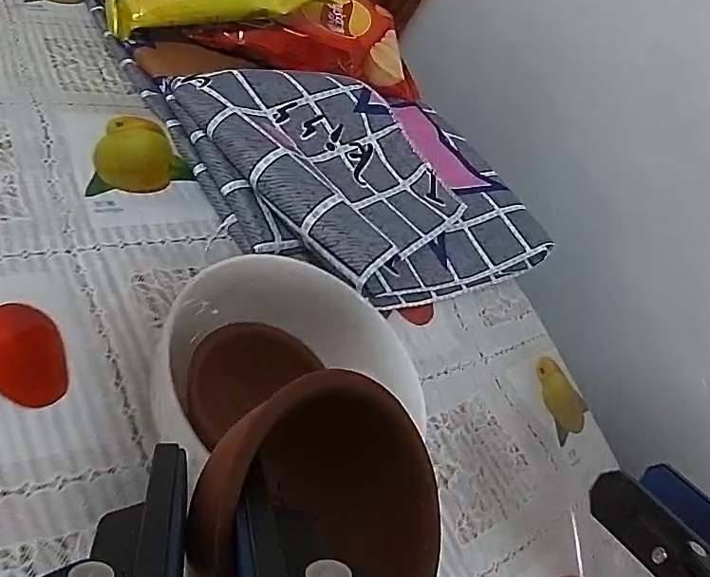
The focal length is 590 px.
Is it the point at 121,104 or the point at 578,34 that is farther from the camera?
the point at 578,34

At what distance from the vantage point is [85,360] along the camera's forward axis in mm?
243

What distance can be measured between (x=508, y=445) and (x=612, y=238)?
0.28m

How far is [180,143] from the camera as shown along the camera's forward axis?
1.158 feet

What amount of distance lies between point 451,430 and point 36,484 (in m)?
0.23

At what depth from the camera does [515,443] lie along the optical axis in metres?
0.36

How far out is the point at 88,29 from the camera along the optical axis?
40.5 centimetres

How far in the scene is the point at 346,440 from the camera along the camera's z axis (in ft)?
0.45

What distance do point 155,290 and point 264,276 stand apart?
6.5cm

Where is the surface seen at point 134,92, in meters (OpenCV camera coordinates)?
(-0.151, -0.143, 0.380)

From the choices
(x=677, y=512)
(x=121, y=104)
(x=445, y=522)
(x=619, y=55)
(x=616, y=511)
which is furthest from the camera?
(x=619, y=55)

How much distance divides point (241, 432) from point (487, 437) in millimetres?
279

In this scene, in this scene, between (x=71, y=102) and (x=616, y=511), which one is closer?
(x=616, y=511)

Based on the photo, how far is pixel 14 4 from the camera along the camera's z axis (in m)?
0.38

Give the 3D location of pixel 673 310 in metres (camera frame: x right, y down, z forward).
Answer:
(0.310, 0.017, 0.501)

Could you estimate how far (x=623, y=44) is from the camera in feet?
1.61

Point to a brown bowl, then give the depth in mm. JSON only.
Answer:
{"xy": [337, 481], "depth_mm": 139}

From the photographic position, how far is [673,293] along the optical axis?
1.640 ft
